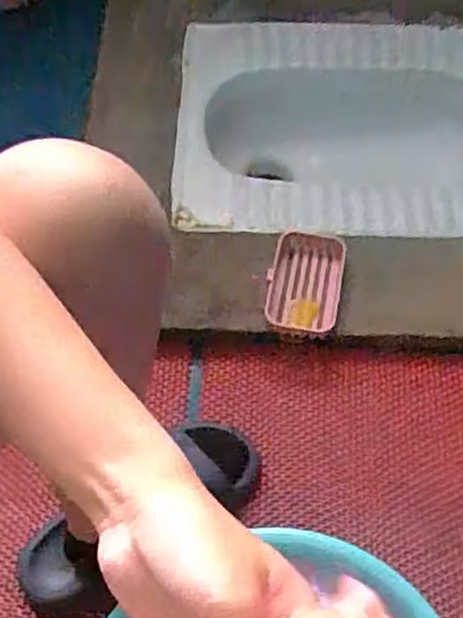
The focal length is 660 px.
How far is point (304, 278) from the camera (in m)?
0.784
